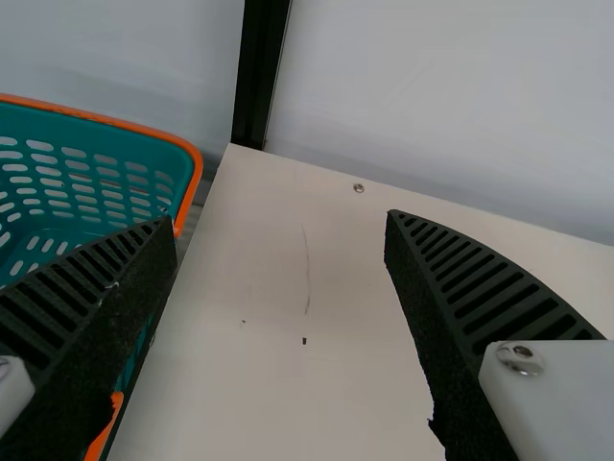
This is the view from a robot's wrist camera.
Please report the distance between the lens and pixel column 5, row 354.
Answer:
7.4cm.
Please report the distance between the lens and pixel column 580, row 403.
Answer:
6.0cm.
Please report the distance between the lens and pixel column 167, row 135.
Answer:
38.6cm.
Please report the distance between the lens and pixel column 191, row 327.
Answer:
32.7cm.
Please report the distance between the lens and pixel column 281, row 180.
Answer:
44.8cm.
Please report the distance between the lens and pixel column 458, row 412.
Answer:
7.9cm.
